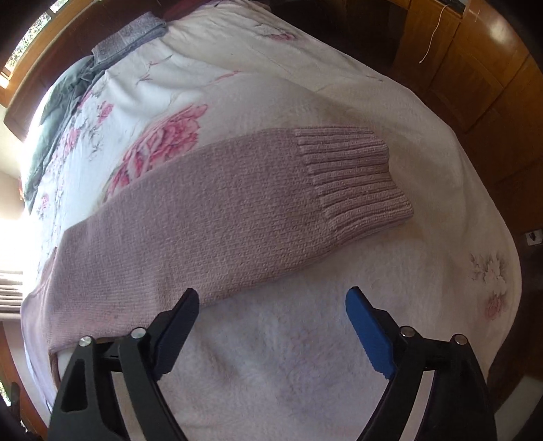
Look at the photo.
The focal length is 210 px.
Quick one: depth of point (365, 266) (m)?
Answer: 0.129 m
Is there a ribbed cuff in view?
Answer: yes
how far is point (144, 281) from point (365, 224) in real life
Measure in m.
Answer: 0.169 m
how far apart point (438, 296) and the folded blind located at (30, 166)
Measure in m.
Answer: The camera can't see the folded blind from here.
